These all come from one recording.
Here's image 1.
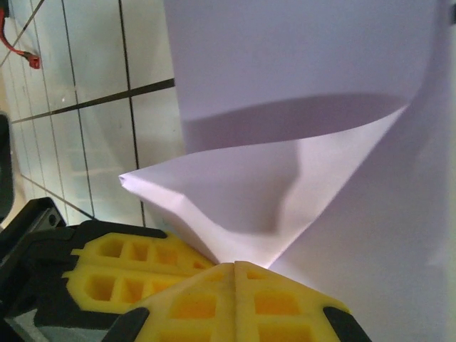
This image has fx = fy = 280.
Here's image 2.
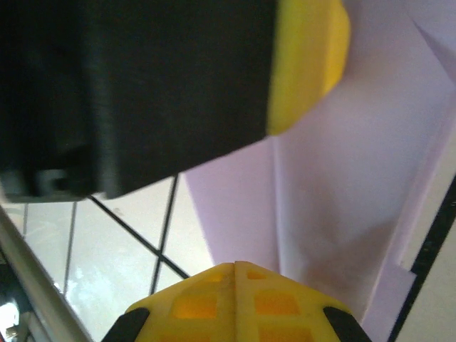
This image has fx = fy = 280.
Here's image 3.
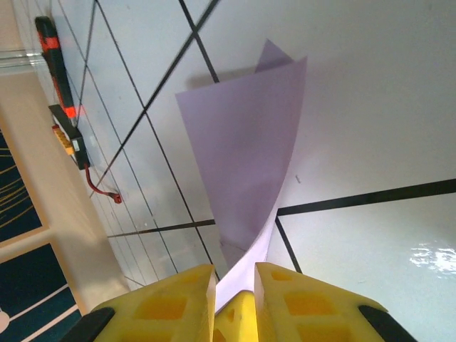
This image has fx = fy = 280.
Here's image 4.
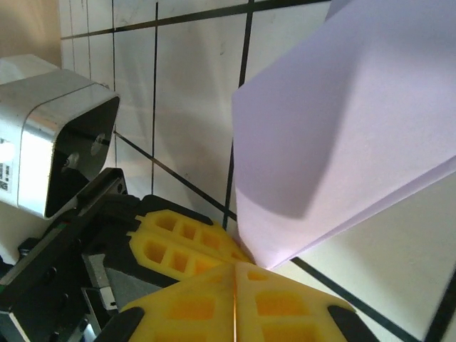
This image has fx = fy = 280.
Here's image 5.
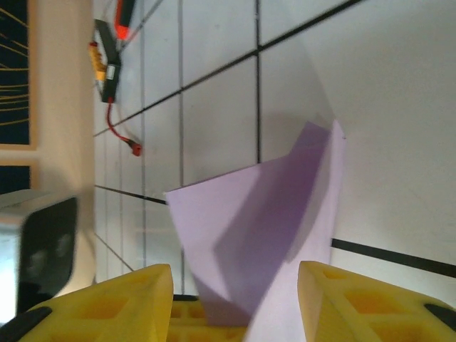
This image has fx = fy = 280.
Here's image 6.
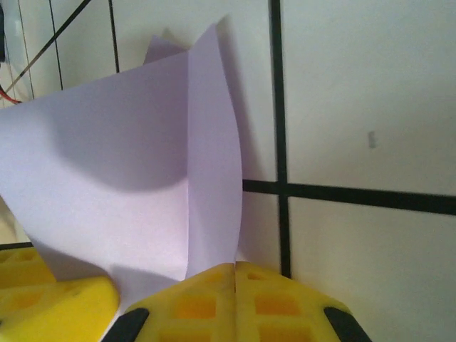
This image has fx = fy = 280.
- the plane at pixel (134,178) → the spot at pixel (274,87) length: 60 millimetres
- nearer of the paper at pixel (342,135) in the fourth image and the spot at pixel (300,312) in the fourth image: the spot at pixel (300,312) in the fourth image
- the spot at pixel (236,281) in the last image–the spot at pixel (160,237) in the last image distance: 45 millimetres
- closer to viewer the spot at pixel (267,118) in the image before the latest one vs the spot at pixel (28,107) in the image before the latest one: the spot at pixel (267,118) in the image before the latest one
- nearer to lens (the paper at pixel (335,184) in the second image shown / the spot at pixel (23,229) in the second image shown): the paper at pixel (335,184) in the second image shown
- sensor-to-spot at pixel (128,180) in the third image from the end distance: 288 millimetres
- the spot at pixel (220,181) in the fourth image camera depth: 157 millimetres
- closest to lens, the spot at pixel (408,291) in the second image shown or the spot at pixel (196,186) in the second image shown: the spot at pixel (408,291) in the second image shown
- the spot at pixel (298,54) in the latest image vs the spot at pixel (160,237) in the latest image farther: the spot at pixel (160,237) in the latest image
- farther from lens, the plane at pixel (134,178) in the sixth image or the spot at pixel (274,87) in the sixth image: the plane at pixel (134,178) in the sixth image
